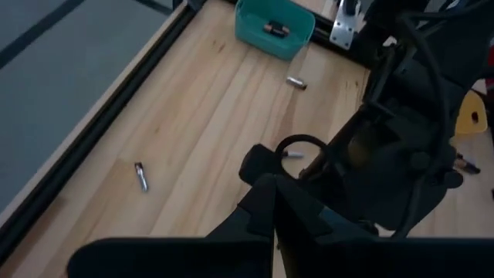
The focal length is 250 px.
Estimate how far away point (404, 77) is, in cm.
21.1
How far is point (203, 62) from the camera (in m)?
0.47
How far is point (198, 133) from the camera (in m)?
0.41
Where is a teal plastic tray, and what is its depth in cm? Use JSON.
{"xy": [256, 11], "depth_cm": 54.3}
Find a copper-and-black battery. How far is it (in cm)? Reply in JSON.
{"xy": [275, 28], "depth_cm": 53.5}
